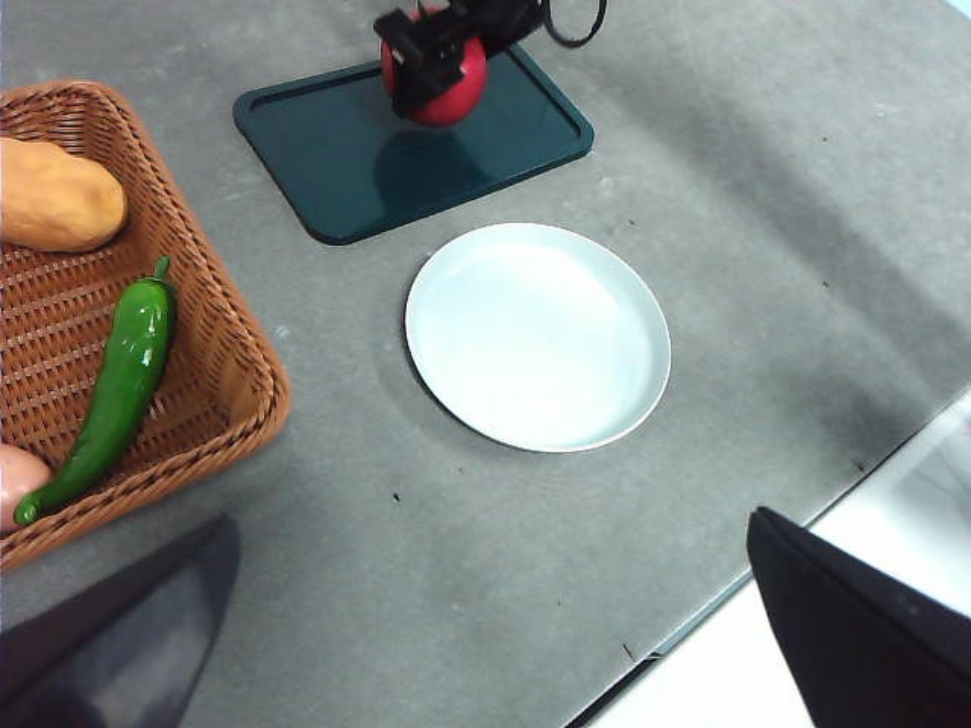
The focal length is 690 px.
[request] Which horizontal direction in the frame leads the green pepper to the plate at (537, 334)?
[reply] right
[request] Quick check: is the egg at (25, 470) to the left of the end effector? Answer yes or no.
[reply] yes
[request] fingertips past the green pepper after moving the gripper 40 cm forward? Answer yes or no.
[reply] yes
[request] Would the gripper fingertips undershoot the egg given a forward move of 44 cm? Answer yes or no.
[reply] no
